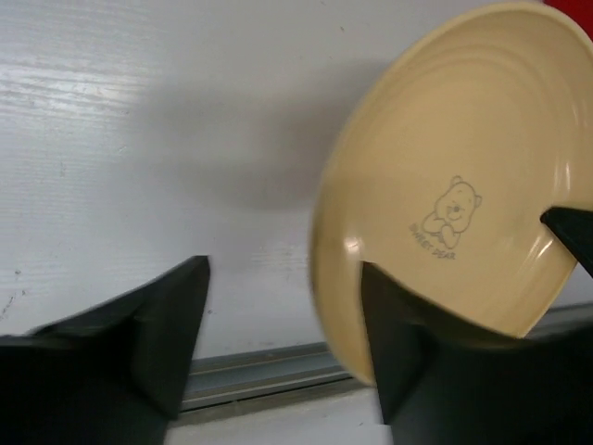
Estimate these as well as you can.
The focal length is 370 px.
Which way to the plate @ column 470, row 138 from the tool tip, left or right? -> right
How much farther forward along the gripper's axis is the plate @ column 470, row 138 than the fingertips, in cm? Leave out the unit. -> 7.5
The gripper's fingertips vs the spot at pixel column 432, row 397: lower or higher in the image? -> higher
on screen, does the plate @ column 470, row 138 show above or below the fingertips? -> above
